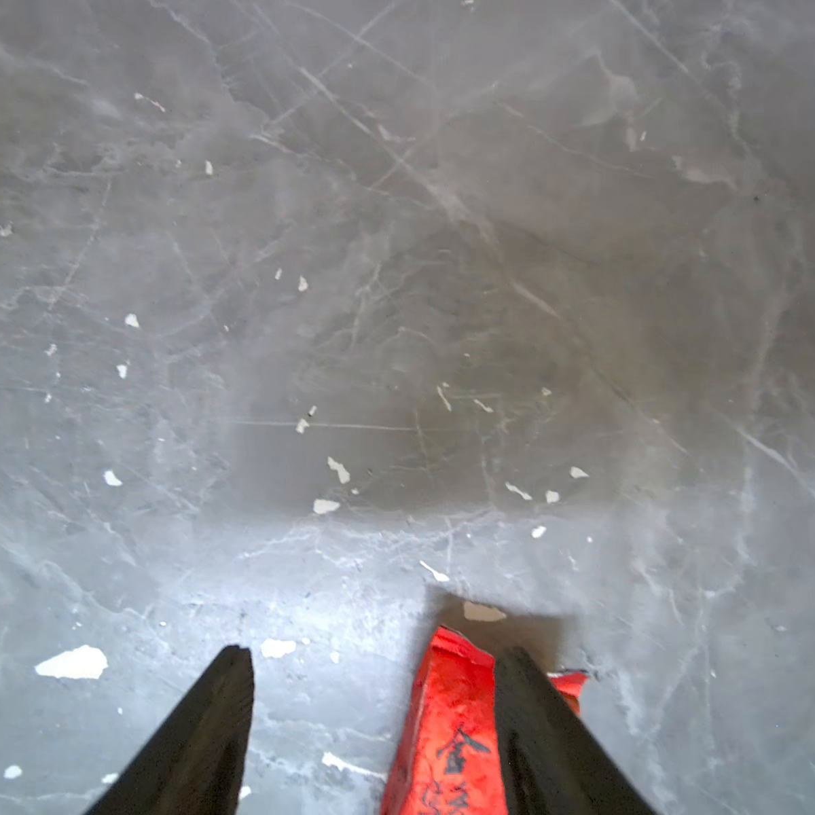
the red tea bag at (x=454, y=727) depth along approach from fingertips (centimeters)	3.2
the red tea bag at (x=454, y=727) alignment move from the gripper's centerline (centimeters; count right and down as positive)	3.0, 7.2
